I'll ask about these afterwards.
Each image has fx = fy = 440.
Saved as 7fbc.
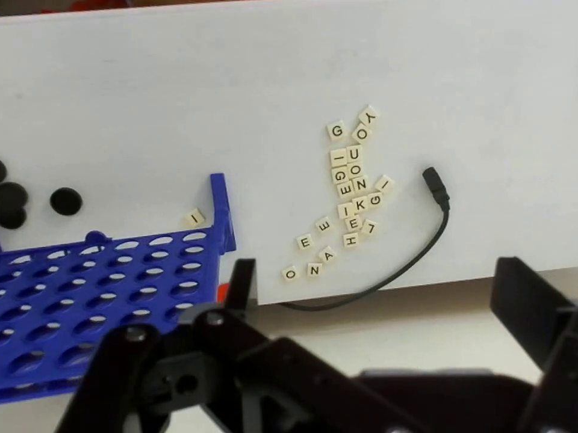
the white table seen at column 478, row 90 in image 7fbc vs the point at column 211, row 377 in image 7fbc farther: The white table seen at column 478, row 90 in image 7fbc
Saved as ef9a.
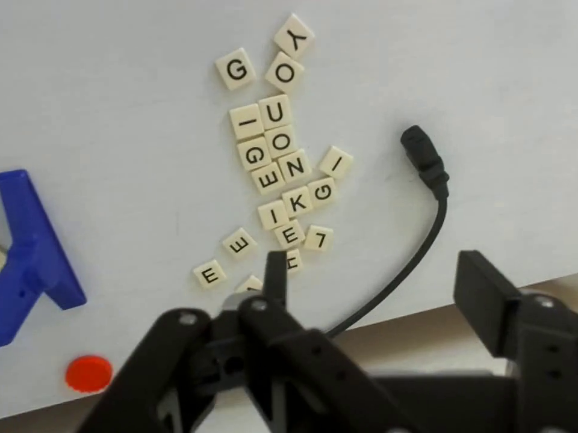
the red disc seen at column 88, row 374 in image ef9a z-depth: 34 cm
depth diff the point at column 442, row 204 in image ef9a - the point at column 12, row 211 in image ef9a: 7 cm
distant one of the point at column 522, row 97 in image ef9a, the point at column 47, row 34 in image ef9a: The point at column 522, row 97 in image ef9a
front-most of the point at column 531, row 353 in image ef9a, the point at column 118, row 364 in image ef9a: The point at column 531, row 353 in image ef9a
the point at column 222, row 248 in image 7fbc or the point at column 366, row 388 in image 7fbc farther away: The point at column 222, row 248 in image 7fbc
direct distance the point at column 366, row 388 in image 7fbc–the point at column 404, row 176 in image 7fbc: 47 cm
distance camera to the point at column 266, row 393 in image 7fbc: 9 cm
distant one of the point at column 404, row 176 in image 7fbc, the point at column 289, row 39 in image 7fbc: The point at column 404, row 176 in image 7fbc
